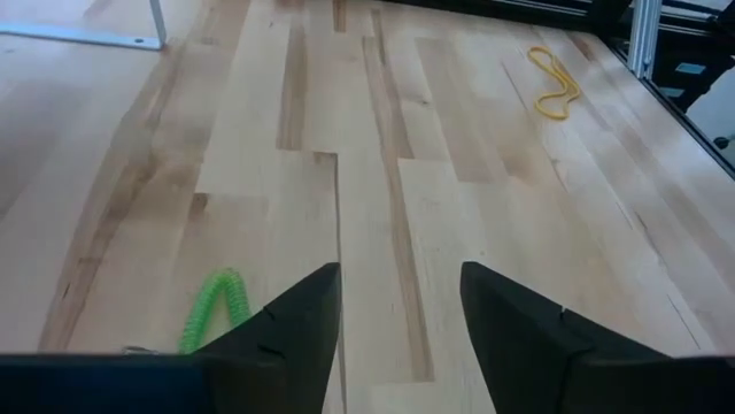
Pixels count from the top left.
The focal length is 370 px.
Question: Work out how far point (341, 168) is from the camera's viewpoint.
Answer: Around 25.8cm

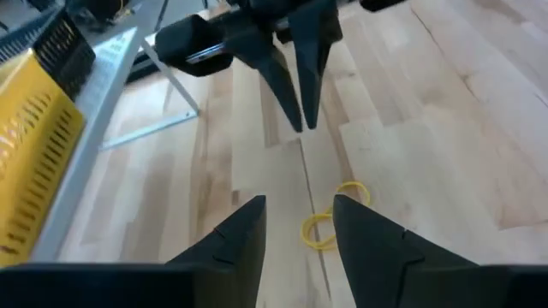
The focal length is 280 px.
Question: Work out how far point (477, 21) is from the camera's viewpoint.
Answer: Around 31.6cm

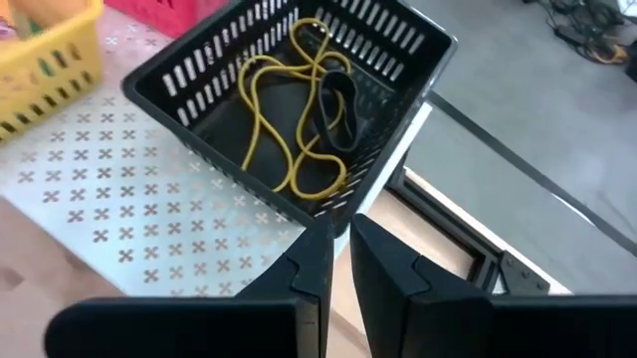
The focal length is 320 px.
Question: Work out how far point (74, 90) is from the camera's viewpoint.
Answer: Around 18.2cm

